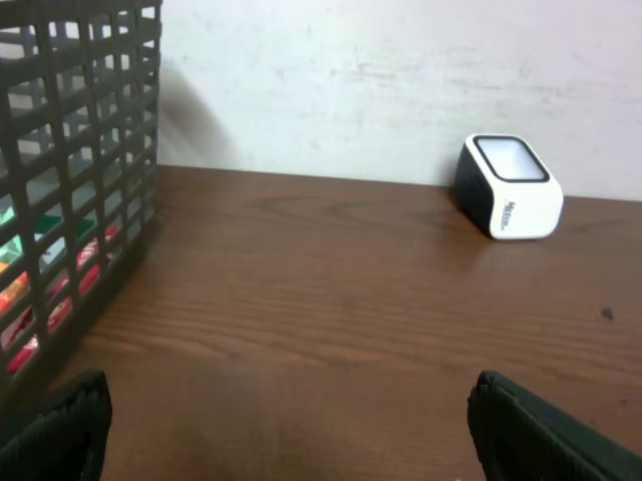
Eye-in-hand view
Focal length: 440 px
Input: Seen from my wrist camera, is the basket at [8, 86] above or below my line, and how far, in centimeters? Return JSON. Use signs: + is down.
Output: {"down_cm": -5.0}
Input: Side offset from my fingertips to the basket, in centimeters? Return JSON. Count right as positive.
Output: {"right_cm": -12.5}
Input: Along the line the hand is pointing, how far ahead of the fingertips does the basket lie, in centimeters? Return JSON.
Output: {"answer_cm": 13.4}
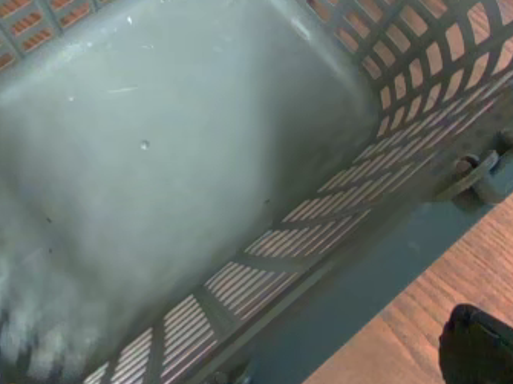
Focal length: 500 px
Input: Side offset from my fingertips to the grey basket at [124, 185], in centimeters? Return JSON. Count right as positive.
Output: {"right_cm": -7.0}
Input: Along the line the hand is pointing, how far ahead of the fingertips does the grey basket lie, in centimeters? Return JSON.
Output: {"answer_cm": 27.1}
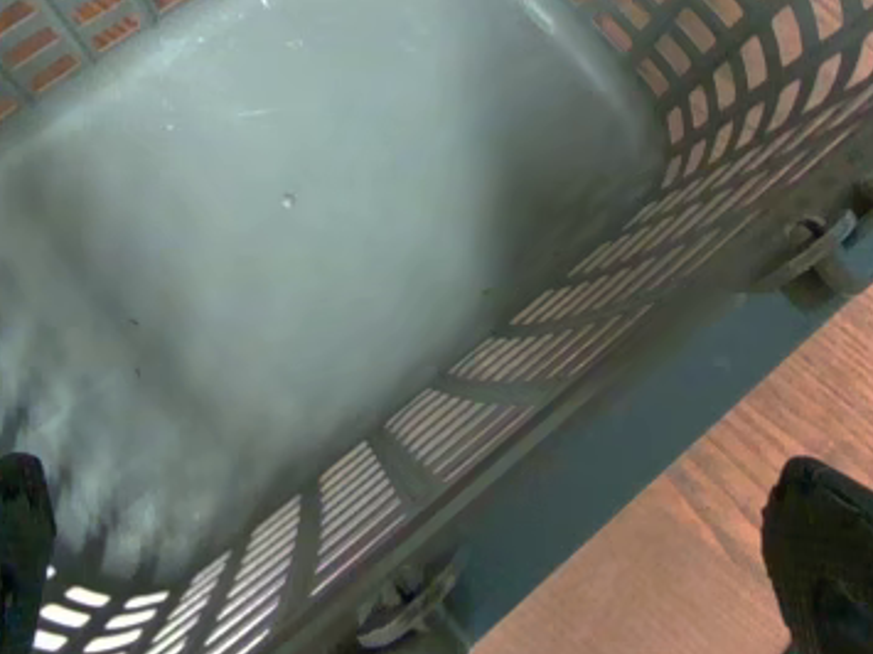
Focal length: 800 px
Input: Side offset from my fingertips to the grey basket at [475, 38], in centimeters? Return JSON. Use signs: + is right.
Output: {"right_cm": 4.0}
Input: Along the line the hand is pointing, how far ahead of the fingertips does the grey basket lie, in centimeters? Return JSON.
Output: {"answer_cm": 35.5}
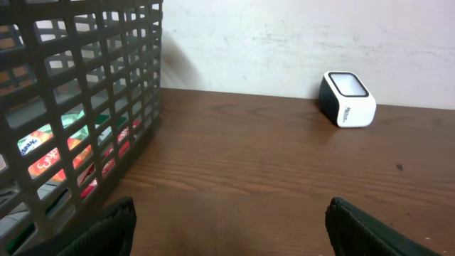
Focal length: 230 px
Input: Side offset from my fingertips to the basket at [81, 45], in centimeters? Return JSON. Use signs: + is right.
Output: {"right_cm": -12.6}
Input: Along the line the hand is pointing, how far ahead of the fingertips does the basket lie, in centimeters? Return JSON.
Output: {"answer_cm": 13.5}
